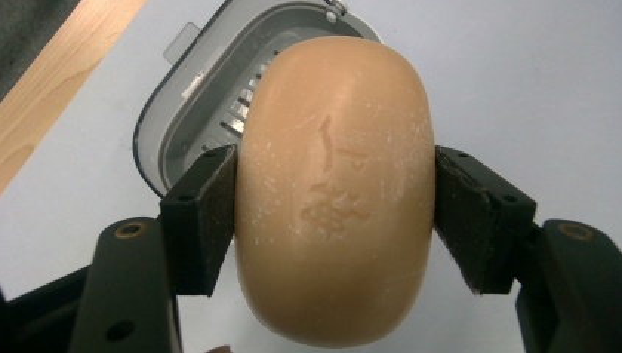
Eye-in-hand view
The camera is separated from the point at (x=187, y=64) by 15.3 centimeters.
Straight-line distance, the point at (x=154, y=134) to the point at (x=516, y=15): 22.3 centimeters.
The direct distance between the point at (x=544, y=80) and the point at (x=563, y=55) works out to 2.0 centimeters.
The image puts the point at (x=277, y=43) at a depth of 16.5 centimeters.
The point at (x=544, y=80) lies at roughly 19.3 centimeters from the camera.
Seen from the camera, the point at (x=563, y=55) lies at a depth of 19.3 centimeters.
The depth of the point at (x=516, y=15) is 19.8 centimeters.
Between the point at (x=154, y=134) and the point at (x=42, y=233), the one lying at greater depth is the point at (x=42, y=233).
